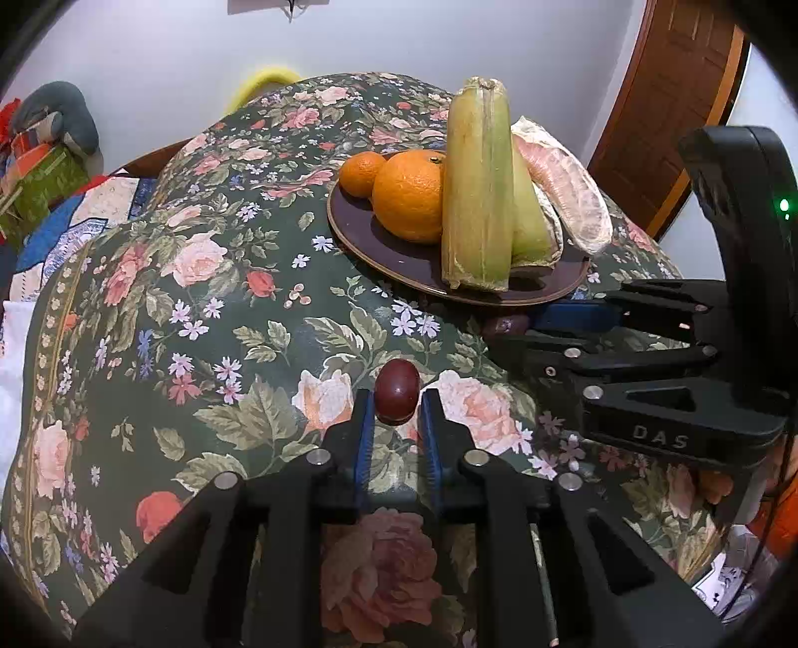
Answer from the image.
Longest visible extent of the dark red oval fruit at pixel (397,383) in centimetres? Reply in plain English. 2.8 cm end to end.
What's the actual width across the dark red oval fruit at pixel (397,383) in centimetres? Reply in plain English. 1.8 cm, roughly.
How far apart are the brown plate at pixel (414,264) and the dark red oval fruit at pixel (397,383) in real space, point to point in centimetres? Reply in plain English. Roughly 8.5 cm.
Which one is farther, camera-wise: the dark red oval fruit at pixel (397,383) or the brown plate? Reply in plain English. Probably the brown plate.
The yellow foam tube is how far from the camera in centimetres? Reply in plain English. It's roughly 87.6 cm from the lens.
